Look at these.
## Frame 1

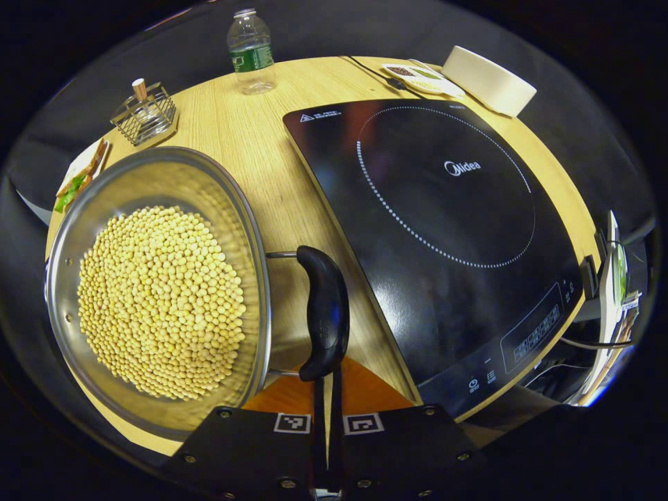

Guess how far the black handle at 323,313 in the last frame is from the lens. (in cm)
10.1 centimetres

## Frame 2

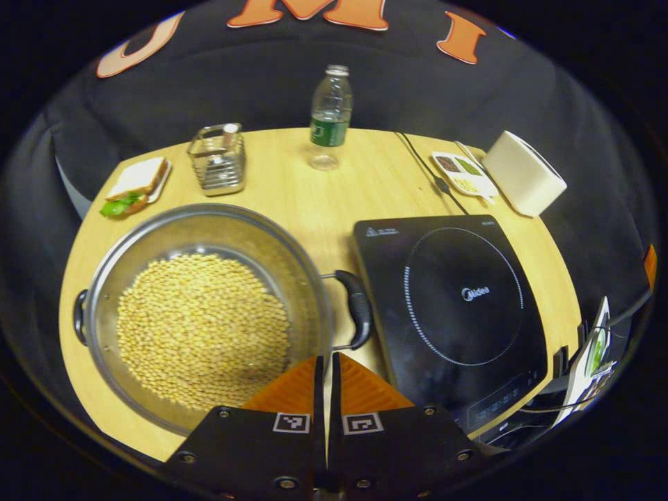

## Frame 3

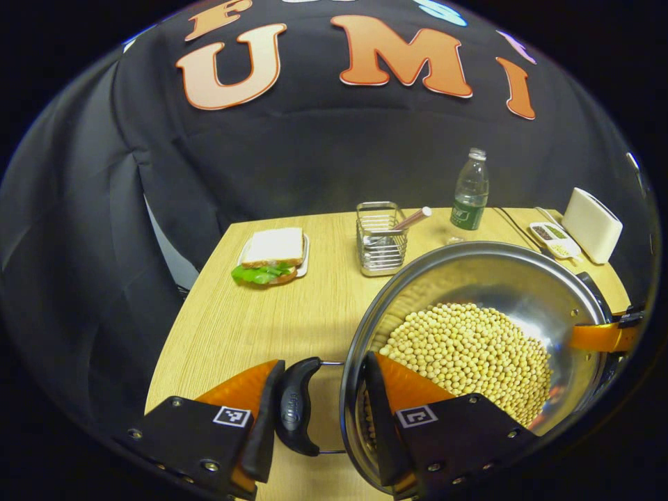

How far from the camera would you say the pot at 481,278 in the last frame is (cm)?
18.7 centimetres

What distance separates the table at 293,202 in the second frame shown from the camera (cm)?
31.4 centimetres

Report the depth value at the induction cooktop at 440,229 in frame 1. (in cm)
13.2 centimetres

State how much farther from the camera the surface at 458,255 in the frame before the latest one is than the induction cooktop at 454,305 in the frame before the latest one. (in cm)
3.3 centimetres

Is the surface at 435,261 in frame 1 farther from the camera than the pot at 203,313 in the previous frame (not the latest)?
No

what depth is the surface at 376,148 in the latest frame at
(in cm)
51.3 centimetres

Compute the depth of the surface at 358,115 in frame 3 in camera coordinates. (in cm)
45.0 centimetres

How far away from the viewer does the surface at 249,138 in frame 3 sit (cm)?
48.0 centimetres

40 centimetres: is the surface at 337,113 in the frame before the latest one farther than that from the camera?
No

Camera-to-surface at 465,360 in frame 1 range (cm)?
11.1 centimetres

